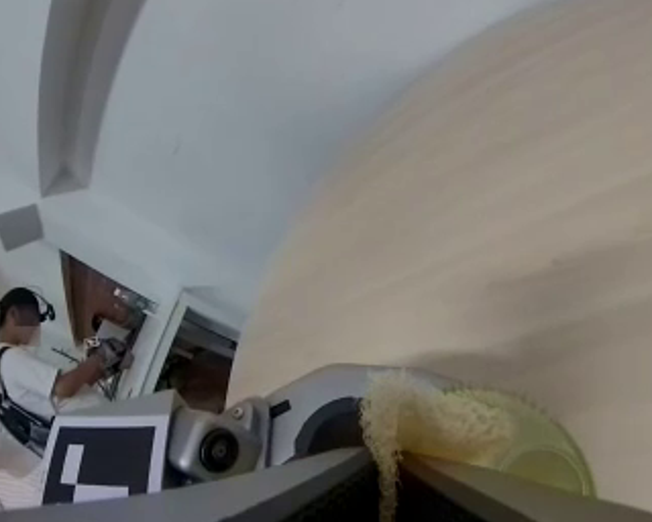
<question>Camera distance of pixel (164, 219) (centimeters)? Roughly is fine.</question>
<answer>124 cm</answer>
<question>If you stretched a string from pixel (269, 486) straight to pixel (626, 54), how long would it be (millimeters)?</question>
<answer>468 mm</answer>
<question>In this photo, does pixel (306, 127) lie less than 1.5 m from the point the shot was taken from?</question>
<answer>yes</answer>
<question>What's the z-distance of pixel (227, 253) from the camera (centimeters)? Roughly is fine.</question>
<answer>133 cm</answer>
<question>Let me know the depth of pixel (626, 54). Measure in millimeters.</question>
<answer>209 mm</answer>
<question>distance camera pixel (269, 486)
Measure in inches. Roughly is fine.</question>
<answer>3 in</answer>
